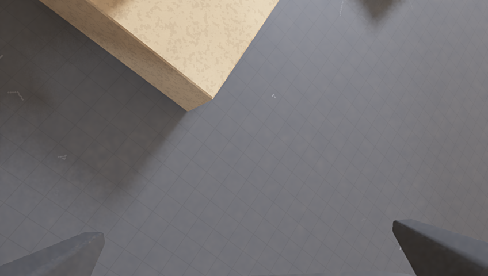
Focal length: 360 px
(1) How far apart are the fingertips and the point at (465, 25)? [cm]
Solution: 31.8 cm.
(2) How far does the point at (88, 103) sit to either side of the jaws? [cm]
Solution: Left: 8.2 cm.
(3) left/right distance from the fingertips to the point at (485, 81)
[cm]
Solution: Right: 22.8 cm.
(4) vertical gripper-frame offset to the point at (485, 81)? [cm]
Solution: Up: 3.3 cm.
